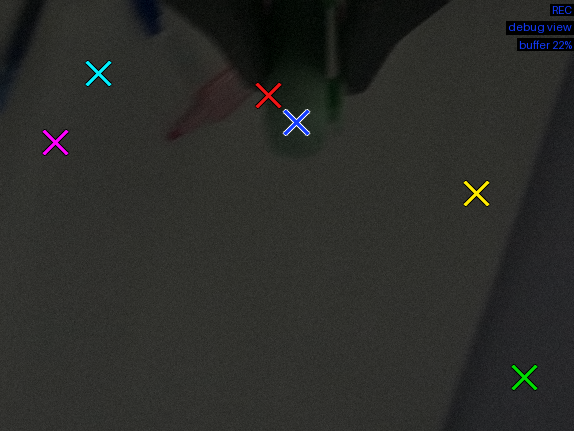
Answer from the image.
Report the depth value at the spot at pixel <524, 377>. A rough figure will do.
81 cm
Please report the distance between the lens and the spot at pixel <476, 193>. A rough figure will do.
70 cm
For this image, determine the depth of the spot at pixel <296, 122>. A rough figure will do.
13 cm
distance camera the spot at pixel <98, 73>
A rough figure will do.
36 cm
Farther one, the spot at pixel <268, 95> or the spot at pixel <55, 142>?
The spot at pixel <55, 142>
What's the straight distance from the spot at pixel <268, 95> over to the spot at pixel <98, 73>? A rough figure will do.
26 cm
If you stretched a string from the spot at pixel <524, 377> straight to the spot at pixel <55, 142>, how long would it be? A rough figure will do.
68 cm
